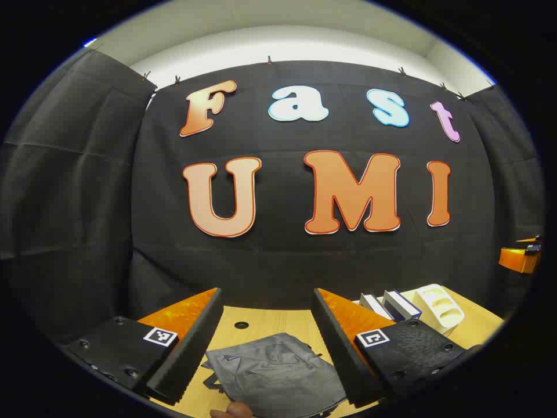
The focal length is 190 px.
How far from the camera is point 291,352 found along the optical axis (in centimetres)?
39.1

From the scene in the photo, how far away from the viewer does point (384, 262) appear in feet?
1.93

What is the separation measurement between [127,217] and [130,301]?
49.1 centimetres

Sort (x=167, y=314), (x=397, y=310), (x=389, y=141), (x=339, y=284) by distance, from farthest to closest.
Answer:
(x=339, y=284) → (x=389, y=141) → (x=397, y=310) → (x=167, y=314)

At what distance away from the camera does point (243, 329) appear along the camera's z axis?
21.57 inches

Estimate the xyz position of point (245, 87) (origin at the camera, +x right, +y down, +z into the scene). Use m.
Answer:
(-0.128, -0.579, 0.615)

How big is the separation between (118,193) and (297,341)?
39.53 inches

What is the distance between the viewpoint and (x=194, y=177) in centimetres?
64.6

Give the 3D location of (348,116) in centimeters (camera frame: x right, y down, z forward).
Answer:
(25.4, -37.0, 55.3)

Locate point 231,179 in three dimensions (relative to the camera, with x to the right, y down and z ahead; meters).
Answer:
(-0.169, -0.123, 0.645)

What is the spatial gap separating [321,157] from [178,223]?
1.973 ft

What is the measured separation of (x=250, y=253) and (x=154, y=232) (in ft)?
1.45

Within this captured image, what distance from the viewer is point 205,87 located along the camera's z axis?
0.65m

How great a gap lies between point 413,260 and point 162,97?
4.784ft

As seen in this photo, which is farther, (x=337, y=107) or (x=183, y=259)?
(x=183, y=259)

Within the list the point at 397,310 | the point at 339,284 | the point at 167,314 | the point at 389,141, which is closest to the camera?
the point at 167,314

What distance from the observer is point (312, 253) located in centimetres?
63.4

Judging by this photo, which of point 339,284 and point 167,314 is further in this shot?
point 339,284

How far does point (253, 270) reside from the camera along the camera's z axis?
0.66 m

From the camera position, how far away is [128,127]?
24.66 inches

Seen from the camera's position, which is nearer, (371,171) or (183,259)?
(371,171)

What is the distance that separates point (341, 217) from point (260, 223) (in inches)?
10.92

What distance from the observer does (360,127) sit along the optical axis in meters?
0.55
